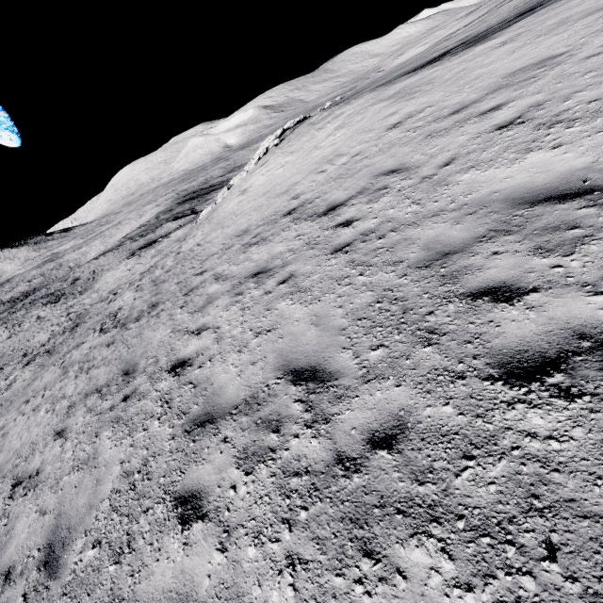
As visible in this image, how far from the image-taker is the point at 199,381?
5277mm

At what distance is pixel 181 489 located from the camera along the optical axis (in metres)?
3.59

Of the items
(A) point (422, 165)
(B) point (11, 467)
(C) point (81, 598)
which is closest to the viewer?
(C) point (81, 598)

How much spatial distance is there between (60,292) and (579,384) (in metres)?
52.9

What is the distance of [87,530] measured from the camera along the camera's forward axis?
3.94 metres

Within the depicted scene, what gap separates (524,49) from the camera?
8.21 metres

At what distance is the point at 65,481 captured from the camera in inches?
206

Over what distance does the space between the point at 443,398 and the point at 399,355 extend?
2.27 ft

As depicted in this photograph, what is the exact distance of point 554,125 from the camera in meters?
5.17

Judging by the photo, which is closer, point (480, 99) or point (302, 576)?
point (302, 576)

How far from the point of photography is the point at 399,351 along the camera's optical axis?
3.38 meters

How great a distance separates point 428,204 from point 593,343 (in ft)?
12.5

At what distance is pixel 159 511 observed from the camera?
3514mm

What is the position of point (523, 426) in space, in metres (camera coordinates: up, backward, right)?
(-0.94, -2.26, 1.66)

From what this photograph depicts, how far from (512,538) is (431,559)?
20.0 inches

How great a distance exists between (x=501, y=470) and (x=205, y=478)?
301 centimetres

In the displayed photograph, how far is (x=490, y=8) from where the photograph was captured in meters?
22.3

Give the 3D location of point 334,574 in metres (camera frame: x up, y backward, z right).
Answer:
(-1.96, -2.17, 0.24)

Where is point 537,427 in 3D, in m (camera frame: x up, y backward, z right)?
(-0.92, -2.21, 1.73)

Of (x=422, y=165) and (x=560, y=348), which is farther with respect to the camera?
(x=422, y=165)

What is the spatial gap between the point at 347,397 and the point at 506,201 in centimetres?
381

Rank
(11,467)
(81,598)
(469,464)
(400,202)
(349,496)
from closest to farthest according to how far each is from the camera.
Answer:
1. (469,464)
2. (349,496)
3. (81,598)
4. (400,202)
5. (11,467)

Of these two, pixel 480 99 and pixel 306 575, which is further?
pixel 480 99
